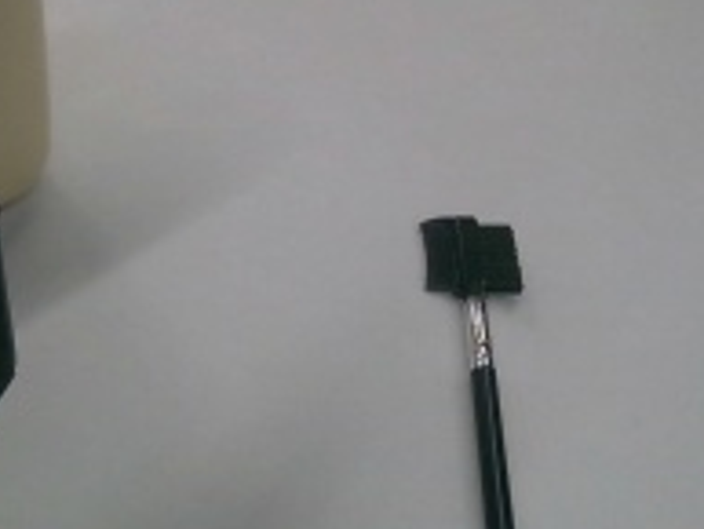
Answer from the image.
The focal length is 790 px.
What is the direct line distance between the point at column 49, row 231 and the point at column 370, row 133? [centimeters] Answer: 10.3 cm
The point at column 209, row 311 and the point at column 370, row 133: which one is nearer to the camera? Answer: the point at column 209, row 311
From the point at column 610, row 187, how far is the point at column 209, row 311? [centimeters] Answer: 13.7 cm
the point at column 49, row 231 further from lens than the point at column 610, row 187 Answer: nope
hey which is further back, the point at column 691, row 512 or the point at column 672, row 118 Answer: the point at column 672, row 118
